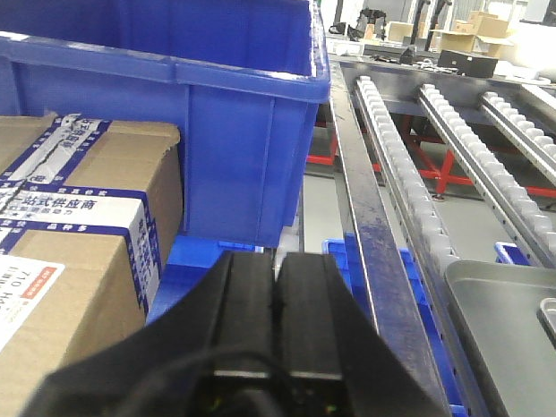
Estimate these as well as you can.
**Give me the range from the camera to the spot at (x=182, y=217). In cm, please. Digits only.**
40.3

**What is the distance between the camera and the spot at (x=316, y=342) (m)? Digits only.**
0.081

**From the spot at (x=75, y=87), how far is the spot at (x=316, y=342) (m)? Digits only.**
0.320

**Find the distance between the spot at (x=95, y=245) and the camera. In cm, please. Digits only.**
24.1

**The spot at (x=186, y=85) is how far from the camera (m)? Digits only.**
0.325

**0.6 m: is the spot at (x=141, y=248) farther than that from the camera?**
No

